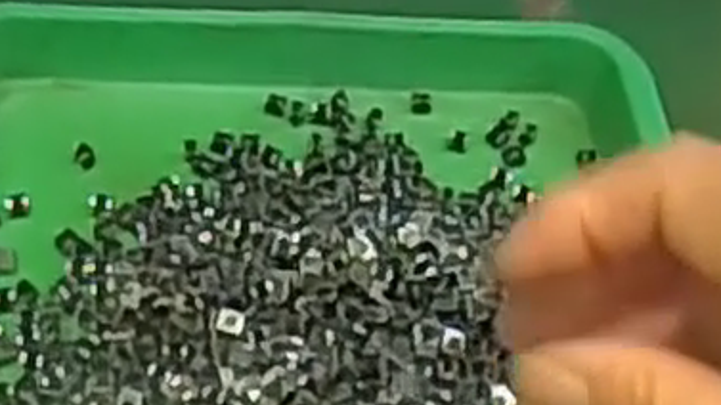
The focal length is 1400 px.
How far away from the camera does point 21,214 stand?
15.46 inches

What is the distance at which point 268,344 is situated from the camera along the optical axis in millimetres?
360

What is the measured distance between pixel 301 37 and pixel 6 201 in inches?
4.04

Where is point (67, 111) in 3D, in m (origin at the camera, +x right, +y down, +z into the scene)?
(-0.088, -0.027, 0.418)

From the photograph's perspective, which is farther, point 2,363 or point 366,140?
point 366,140

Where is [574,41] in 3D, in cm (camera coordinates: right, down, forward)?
(6.7, -5.1, 44.5)

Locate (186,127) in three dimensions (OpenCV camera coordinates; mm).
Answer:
(-53, -23, 423)

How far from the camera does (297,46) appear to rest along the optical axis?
1.407 ft

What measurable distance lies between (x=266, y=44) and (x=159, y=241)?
0.076 m

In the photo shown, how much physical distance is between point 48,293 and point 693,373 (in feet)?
0.616

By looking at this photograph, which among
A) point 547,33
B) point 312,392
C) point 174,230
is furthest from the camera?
point 547,33

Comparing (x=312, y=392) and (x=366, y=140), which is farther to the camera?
(x=366, y=140)

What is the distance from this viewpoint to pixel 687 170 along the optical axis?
0.247 meters

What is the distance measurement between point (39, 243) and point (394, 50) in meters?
0.128

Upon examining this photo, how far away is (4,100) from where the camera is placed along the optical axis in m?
0.416

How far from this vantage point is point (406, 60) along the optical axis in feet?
1.452

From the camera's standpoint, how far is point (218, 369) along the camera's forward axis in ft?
1.162

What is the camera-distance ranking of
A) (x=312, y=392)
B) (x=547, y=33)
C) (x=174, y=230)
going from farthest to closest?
(x=547, y=33) > (x=174, y=230) > (x=312, y=392)

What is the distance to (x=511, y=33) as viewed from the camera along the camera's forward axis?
44.7 centimetres

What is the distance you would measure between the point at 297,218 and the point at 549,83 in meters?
0.106

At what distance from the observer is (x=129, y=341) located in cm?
36.1

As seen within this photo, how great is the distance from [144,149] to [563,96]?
0.135 m
